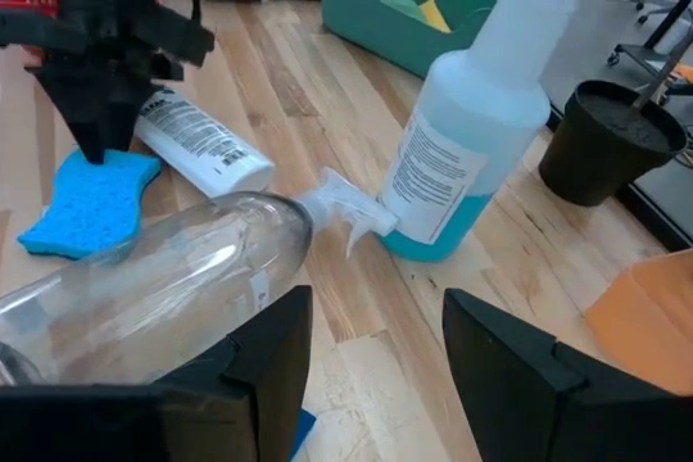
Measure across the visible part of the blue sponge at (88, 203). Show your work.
Real size ≈ 6.9 cm
Edges: (54, 191), (138, 221)
Apparent size = √((138 - 54)² + (221 - 191)²) = 89 px
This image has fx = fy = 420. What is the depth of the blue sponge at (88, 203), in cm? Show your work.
Depth = focal length · real size / apparent size = 420 · 6.9 / 89 = 32.6 cm
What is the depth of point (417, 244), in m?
0.351
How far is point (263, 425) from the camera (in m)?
0.066
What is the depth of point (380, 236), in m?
0.375
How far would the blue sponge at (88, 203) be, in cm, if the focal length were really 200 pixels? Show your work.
Depth = focal length · real size / apparent size = 200 · 6.9 / 89 = 15.5 cm
